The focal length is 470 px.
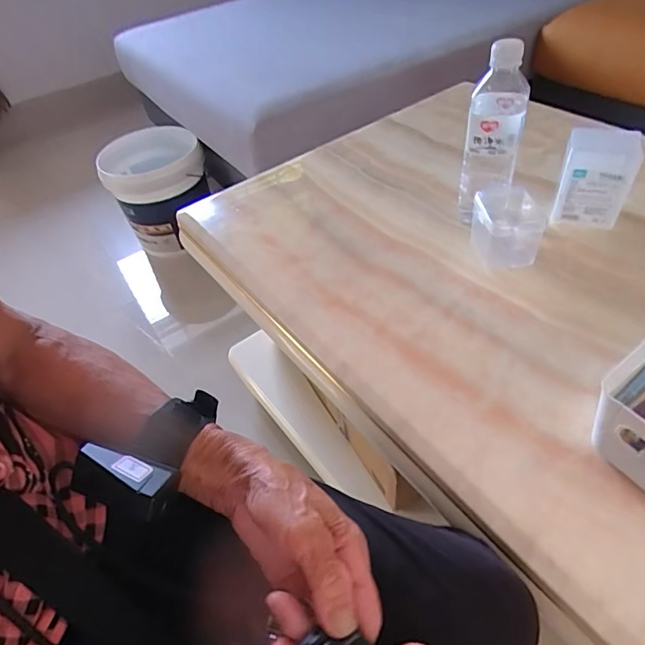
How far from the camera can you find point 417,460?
423 mm

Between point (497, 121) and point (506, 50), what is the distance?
0.069m

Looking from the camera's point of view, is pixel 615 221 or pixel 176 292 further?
pixel 176 292

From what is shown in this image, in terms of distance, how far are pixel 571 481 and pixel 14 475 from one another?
415 mm

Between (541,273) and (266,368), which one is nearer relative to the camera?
(541,273)

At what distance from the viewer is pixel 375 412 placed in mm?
457

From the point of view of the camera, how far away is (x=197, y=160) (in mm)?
1316

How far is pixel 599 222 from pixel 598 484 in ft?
1.166

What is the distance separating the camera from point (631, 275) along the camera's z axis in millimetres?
540

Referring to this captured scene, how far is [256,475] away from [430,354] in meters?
0.253

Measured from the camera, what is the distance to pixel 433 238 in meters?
0.621

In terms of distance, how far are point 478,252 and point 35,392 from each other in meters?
0.491

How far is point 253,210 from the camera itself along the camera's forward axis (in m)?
0.722

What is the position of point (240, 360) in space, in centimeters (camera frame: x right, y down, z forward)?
(-16.9, 7.8, 96.5)

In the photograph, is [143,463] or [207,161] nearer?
[143,463]

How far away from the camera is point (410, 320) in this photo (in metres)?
0.525

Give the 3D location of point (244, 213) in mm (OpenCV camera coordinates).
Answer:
(-119, -167, 721)

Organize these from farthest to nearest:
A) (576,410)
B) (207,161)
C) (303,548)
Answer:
(207,161) → (576,410) → (303,548)

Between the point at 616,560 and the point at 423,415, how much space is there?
17.7 cm

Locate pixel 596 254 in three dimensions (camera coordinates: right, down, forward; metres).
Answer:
(0.331, -0.082, 0.567)

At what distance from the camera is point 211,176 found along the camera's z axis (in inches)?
54.46

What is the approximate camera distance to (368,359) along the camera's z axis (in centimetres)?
49.3

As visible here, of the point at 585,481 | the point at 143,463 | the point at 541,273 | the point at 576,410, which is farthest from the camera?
the point at 541,273
